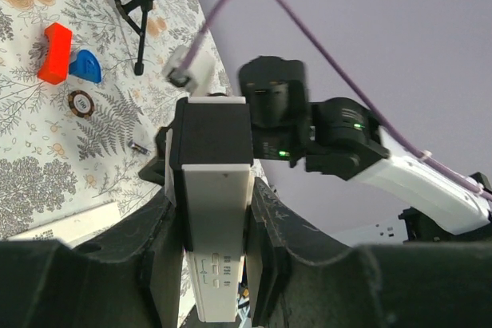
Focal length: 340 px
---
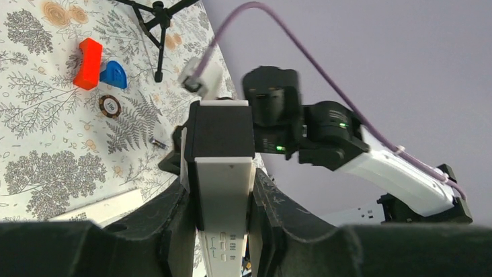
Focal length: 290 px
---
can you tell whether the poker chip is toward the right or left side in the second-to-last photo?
Left

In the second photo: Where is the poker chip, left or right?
Left

